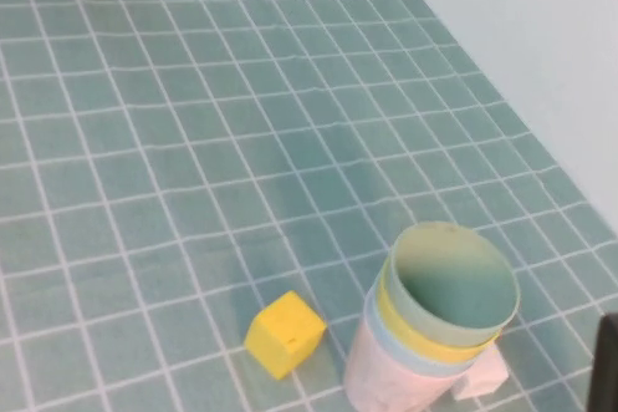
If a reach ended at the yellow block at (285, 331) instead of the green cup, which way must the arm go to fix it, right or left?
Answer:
right
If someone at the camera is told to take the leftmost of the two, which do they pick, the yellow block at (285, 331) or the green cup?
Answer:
the yellow block
